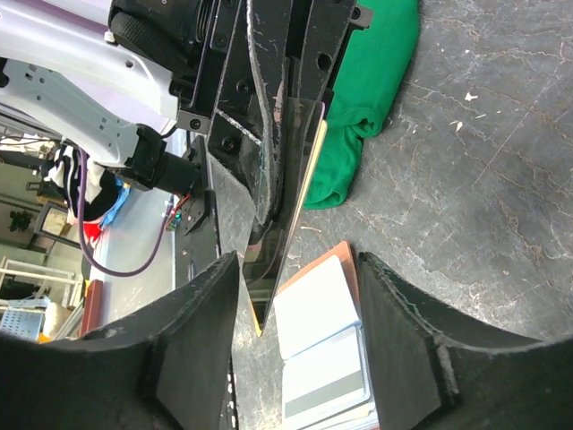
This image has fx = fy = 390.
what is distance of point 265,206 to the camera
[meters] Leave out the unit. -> 0.152
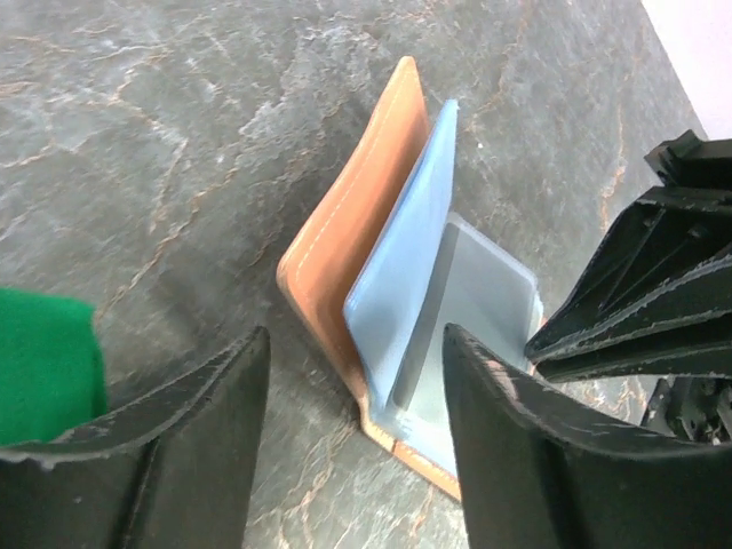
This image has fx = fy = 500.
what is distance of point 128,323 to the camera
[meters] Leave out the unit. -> 0.140
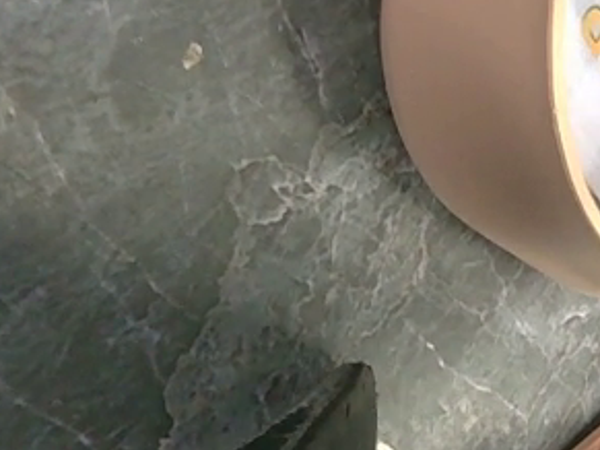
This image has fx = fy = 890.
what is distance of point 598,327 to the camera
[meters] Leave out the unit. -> 0.190
